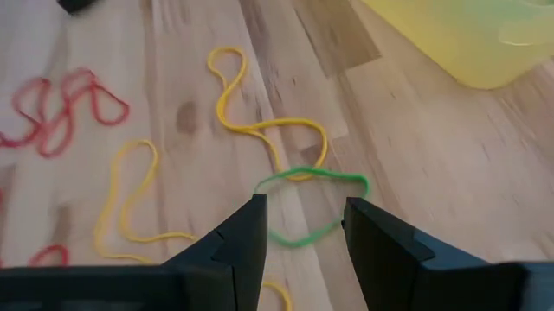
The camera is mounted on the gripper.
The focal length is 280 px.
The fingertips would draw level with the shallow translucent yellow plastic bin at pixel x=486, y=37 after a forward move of 2.2 inches.
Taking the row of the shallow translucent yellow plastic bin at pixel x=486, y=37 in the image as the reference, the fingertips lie below it.
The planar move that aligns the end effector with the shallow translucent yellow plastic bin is 3.6 inches to the right and 2.5 inches up.
